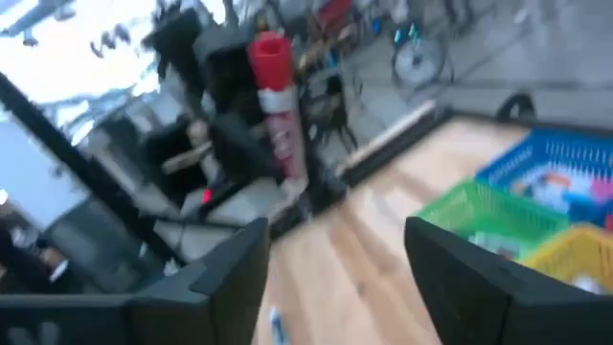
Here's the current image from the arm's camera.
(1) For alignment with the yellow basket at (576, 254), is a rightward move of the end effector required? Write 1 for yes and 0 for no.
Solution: 1
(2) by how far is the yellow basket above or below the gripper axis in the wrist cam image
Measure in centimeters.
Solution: 11.8 down
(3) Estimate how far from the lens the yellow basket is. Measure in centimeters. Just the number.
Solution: 29.2
